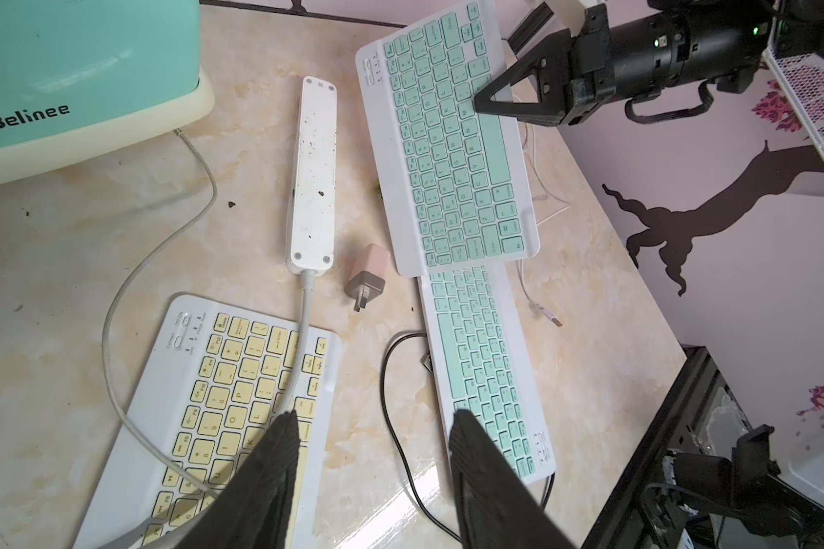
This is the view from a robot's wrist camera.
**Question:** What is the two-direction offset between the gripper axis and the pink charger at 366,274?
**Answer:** It's 0.3 cm left and 7.4 cm down.

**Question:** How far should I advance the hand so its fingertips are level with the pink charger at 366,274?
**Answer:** The pink charger at 366,274 is 20.3 cm ahead.

